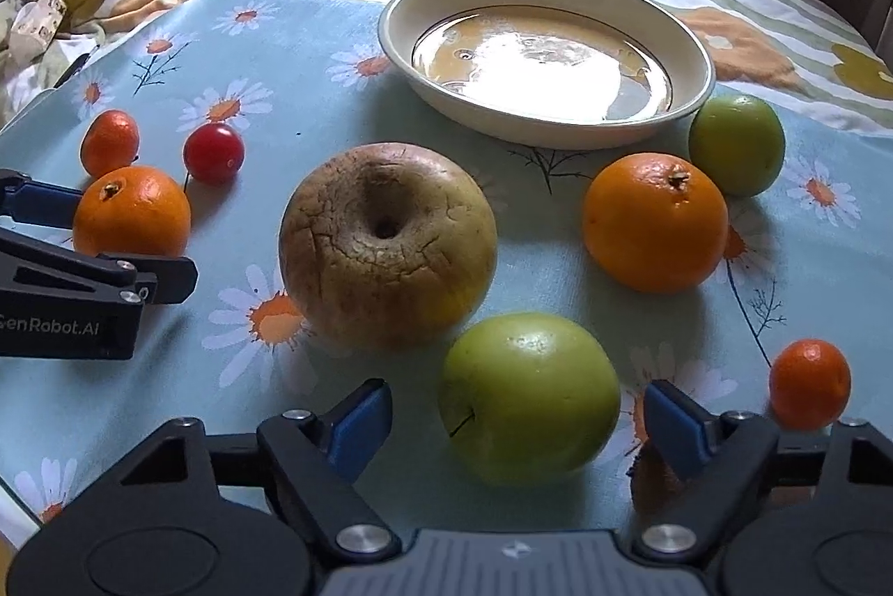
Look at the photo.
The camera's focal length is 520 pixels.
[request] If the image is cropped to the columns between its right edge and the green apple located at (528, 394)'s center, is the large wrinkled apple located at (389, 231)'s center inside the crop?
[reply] no
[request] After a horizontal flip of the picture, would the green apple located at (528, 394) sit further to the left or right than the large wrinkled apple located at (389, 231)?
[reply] left
